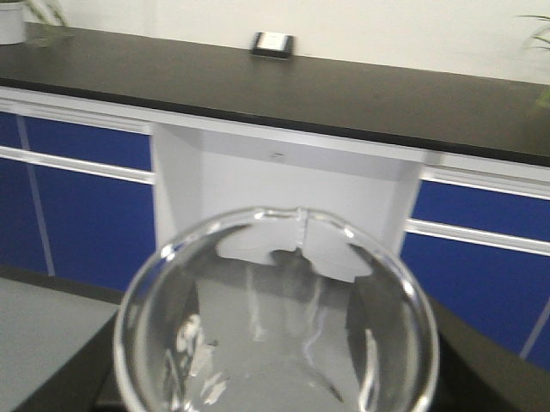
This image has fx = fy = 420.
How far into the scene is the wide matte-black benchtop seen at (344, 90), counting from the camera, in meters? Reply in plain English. Looking through the camera, the wide matte-black benchtop seen at (344, 90) is about 1.226 meters away.
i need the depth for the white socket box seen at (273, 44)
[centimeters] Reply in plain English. The z-distance from the camera to the white socket box seen at (273, 44) is 156.8 centimeters.
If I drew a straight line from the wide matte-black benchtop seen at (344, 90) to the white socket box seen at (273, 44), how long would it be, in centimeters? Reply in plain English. The wide matte-black benchtop seen at (344, 90) and the white socket box seen at (273, 44) sit about 47.1 centimeters from each other.
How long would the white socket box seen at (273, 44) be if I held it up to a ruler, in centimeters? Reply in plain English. Measured along its longest side, the white socket box seen at (273, 44) is about 15.4 centimeters.
